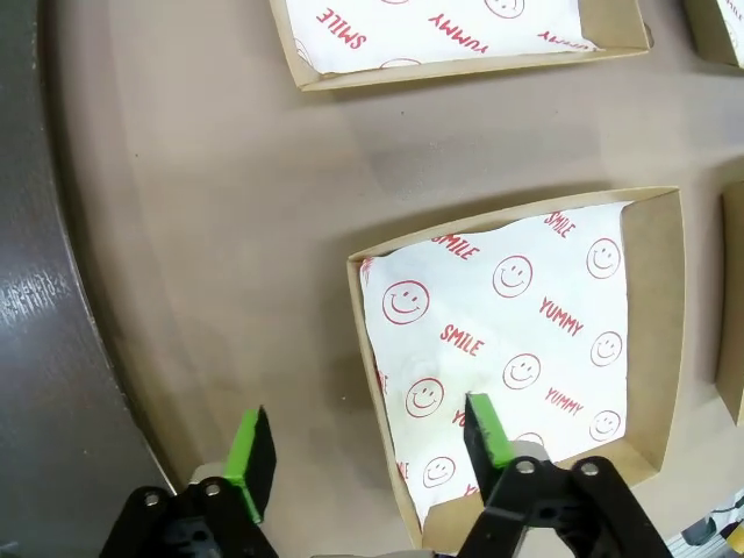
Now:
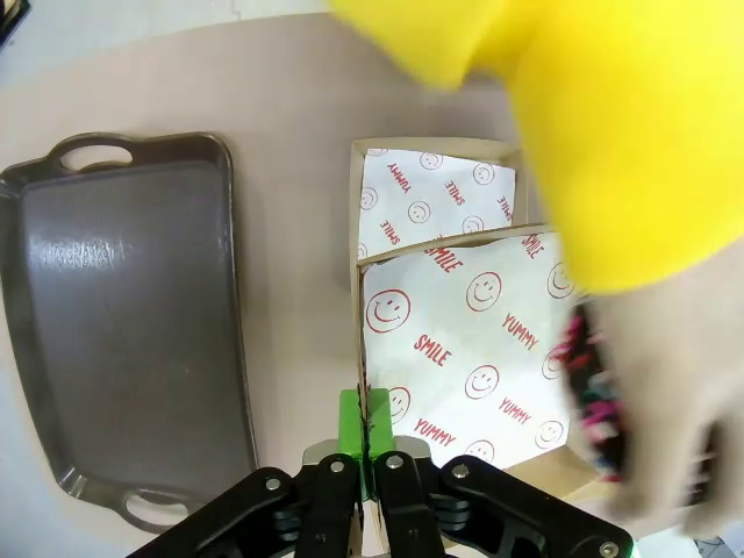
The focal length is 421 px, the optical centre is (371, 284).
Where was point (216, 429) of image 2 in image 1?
[101, 438]
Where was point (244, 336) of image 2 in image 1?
[91, 223]
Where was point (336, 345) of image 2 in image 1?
[275, 184]
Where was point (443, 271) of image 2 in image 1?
moved
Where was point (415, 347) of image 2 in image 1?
moved
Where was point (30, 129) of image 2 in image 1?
out of view
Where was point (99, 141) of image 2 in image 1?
out of view
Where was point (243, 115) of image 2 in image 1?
out of view
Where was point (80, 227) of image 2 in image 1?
out of view
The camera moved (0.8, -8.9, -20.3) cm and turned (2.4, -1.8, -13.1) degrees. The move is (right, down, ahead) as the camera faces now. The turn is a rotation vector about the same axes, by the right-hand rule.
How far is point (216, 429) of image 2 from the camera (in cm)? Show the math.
In image 1: (101, 438)
Lens distortion: too large to triangulate
Depth ≈ 37.0 cm
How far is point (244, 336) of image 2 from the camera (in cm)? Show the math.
In image 1: (91, 223)
Lens distortion: too large to triangulate
Depth ≈ 35.3 cm
